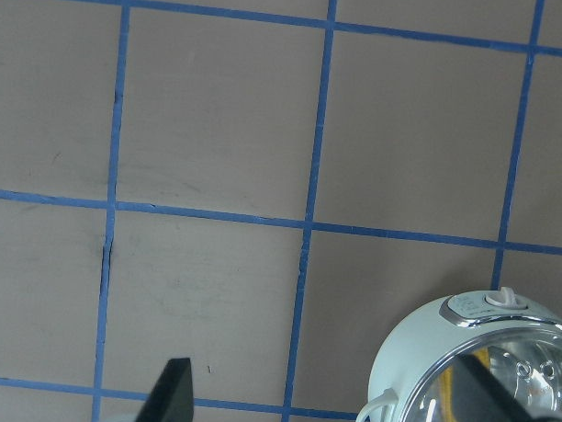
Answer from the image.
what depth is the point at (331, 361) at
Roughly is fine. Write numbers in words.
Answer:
fifty-four centimetres
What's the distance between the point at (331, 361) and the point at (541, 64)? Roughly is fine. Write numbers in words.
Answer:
forty-four centimetres
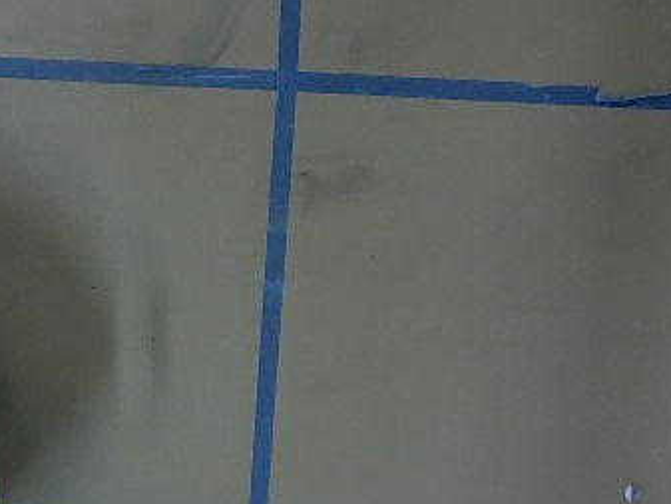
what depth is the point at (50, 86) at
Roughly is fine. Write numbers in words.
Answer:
forty-four centimetres
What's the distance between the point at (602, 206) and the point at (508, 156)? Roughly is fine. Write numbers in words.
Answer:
five centimetres
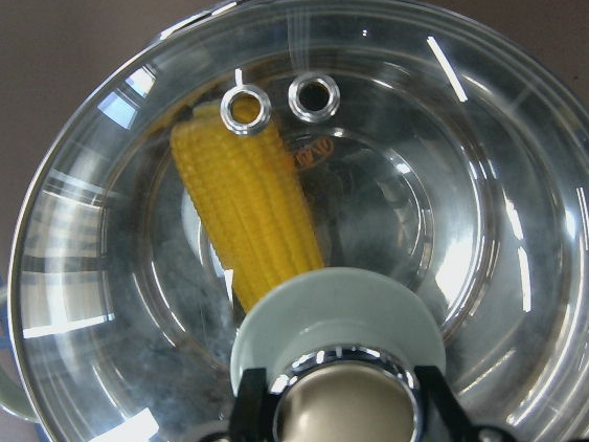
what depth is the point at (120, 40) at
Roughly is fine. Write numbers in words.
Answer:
twenty-eight centimetres
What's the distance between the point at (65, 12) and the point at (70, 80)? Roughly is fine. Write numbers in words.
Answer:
four centimetres
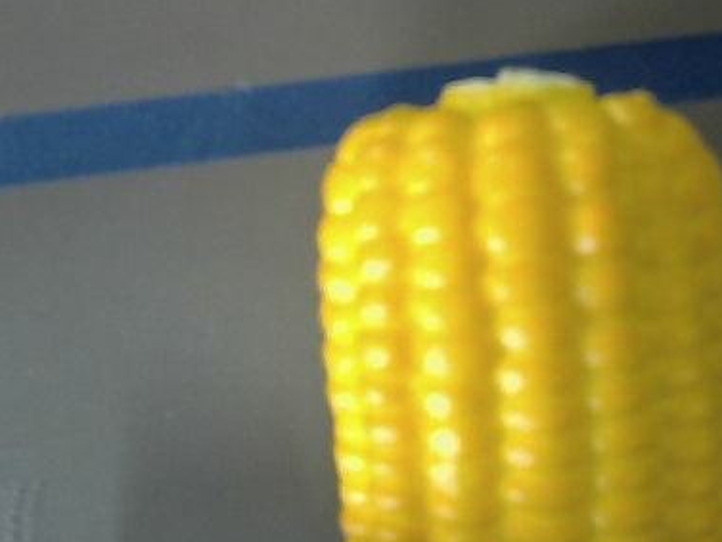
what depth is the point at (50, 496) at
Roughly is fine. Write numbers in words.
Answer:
fourteen centimetres
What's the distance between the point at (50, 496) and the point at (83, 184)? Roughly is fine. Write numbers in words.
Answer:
five centimetres
